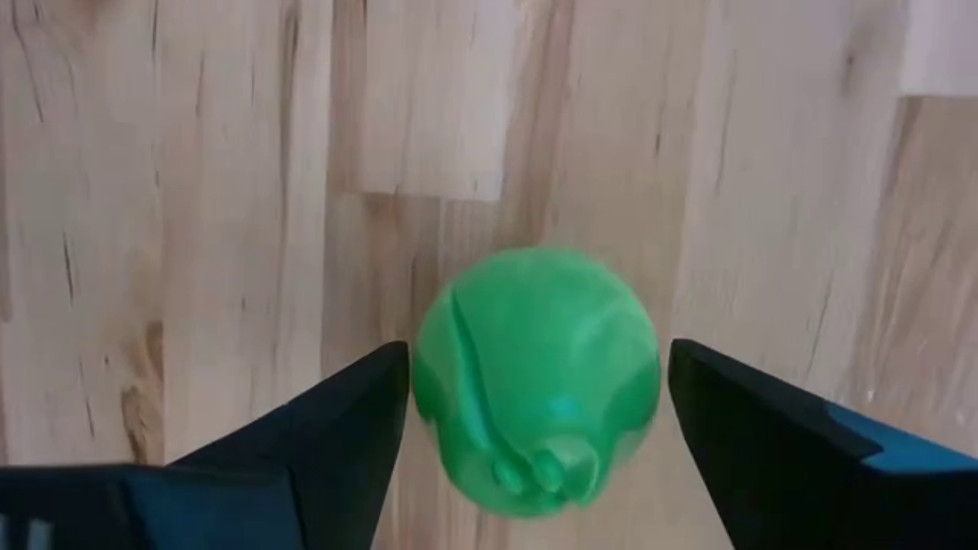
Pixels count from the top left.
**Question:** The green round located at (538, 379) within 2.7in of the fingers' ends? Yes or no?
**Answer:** yes

